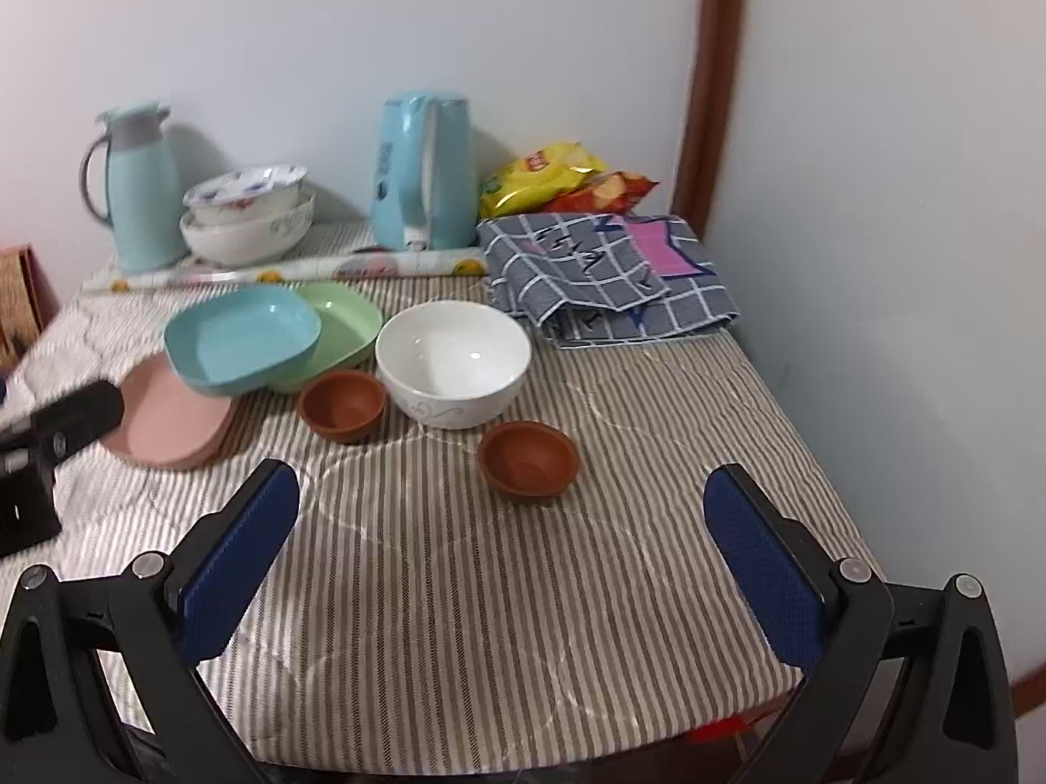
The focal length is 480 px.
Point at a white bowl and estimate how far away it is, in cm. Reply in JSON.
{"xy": [451, 361], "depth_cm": 41.8}
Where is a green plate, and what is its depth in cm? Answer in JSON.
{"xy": [352, 323], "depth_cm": 48.1}
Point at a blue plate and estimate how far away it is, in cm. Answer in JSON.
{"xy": [231, 344], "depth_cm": 39.9}
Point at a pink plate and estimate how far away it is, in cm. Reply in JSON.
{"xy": [172, 424], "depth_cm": 34.5}
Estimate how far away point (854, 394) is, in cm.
43.2
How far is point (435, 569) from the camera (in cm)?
28.0
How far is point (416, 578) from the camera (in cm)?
27.3
